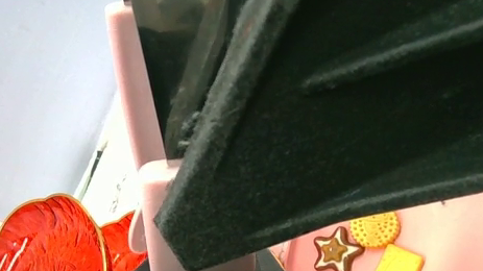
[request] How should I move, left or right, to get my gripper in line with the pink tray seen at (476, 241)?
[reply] Right, that's it.
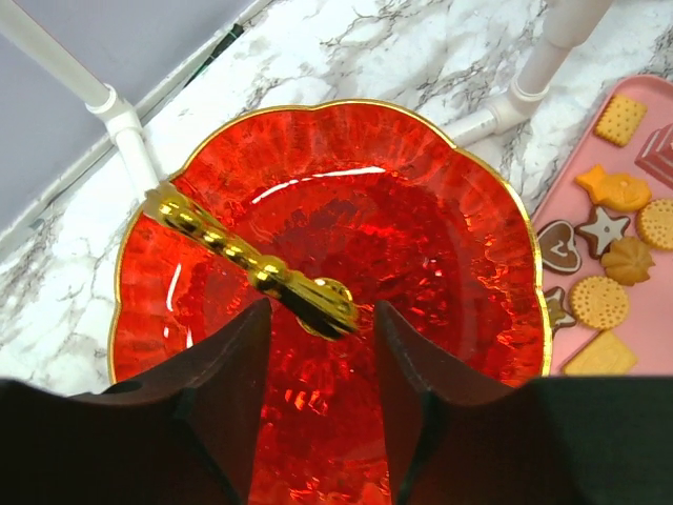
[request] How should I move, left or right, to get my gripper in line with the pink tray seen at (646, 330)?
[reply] Right, that's it.
